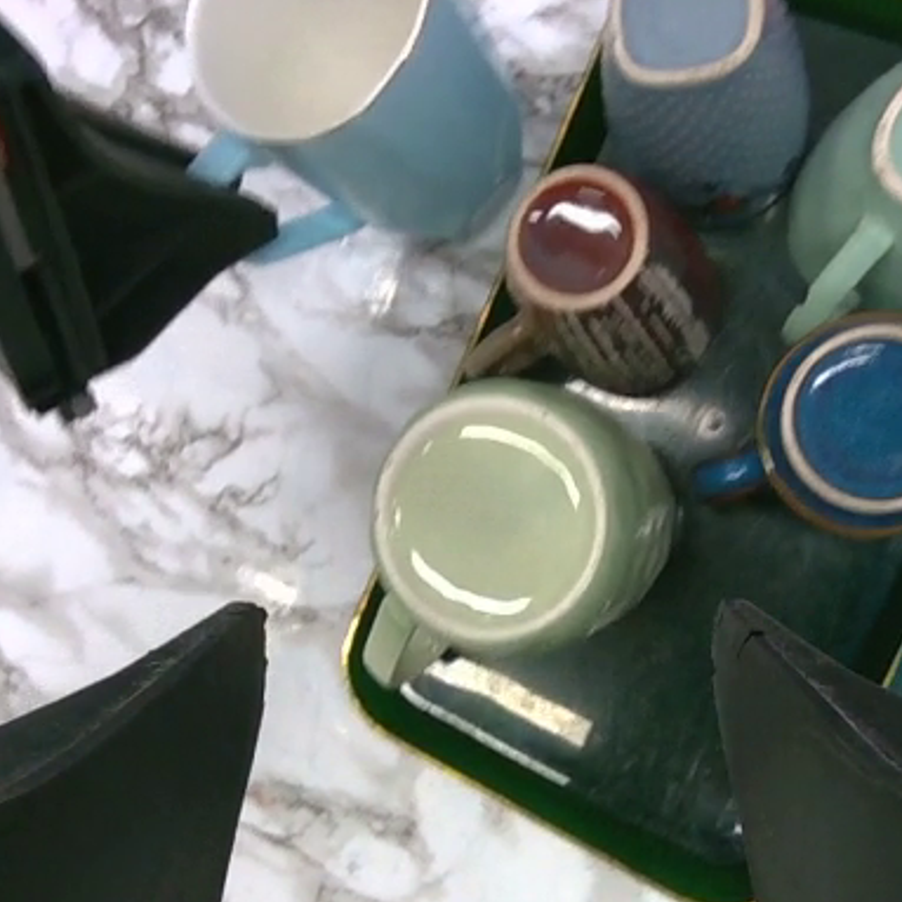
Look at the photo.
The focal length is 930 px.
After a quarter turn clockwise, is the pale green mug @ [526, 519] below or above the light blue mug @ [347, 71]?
Below.
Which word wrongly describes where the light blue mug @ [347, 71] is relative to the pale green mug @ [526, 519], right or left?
Right.
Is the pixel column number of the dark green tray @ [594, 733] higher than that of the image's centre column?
Yes.
